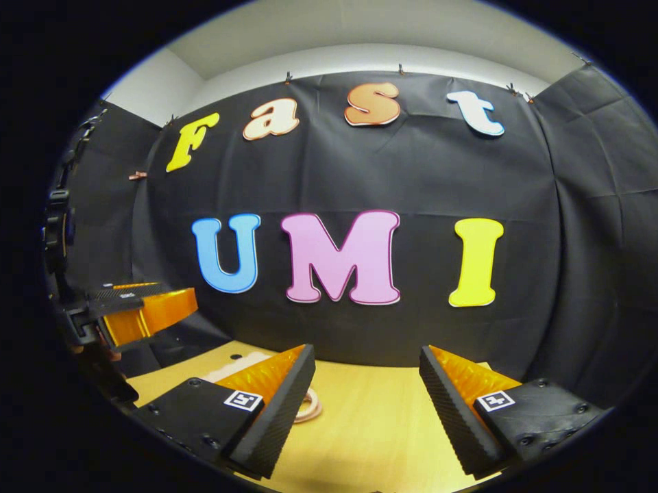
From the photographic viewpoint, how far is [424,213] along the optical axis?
572 mm

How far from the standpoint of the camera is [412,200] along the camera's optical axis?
22.90 inches

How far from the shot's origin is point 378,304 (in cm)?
61.2

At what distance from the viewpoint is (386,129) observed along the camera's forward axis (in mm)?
611

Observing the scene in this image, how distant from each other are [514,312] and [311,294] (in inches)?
26.98

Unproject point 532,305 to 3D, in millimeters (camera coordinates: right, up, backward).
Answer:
(684, -231, -476)

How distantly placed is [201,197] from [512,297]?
1163mm

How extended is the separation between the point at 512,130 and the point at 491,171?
0.292 metres

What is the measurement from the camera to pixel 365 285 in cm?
61.2

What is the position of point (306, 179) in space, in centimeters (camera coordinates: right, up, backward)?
(-7.5, 23.8, -65.5)

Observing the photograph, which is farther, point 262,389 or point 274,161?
point 274,161

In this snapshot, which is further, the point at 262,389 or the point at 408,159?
the point at 408,159

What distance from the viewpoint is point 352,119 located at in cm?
64.5

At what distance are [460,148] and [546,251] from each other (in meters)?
0.502

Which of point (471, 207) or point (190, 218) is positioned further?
point (190, 218)

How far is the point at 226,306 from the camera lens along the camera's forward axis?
77.2 cm

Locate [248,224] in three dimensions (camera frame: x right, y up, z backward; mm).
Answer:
(-272, 84, -697)

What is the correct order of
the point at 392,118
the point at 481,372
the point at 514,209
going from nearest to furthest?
the point at 481,372
the point at 514,209
the point at 392,118

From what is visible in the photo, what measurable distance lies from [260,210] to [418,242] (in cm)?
50.7

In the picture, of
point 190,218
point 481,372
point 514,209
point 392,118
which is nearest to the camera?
point 481,372

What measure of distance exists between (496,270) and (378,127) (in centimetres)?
64.7

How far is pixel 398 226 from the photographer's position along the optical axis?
587 millimetres

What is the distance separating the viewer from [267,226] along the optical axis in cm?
68.7
